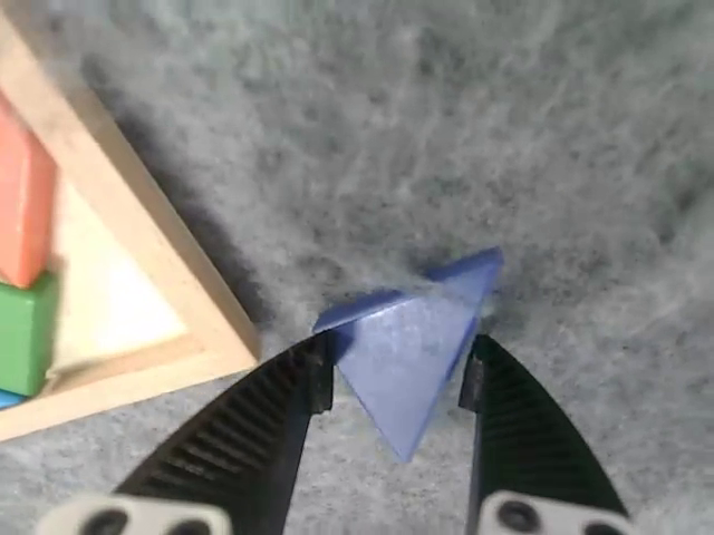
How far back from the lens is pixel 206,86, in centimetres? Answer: 8.9 cm
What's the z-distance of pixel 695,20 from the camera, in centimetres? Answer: 8.0 cm
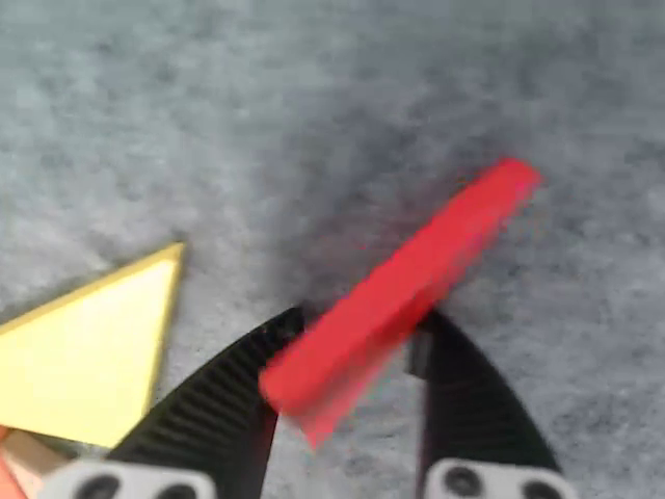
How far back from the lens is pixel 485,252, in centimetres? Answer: 10.3 cm
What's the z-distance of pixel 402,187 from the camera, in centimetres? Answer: 9.7 cm
